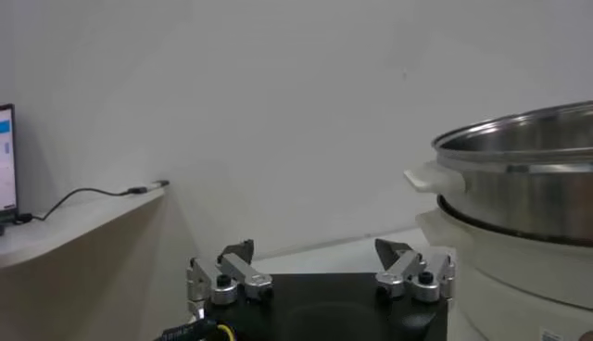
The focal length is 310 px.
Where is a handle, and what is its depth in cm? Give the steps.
Position in the image: (431, 179)
Edge pixels: (405, 176), (462, 176)
Apparent size = 462 − 405 = 57 px
Actual size ≈ 6.2 cm
Distance from the camera = focal length × actual size ÷ apparent size = 310 × 6.2 ÷ 57 = 33.7 cm
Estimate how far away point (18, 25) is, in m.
0.642
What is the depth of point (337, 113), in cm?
63.5
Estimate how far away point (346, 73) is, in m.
0.619
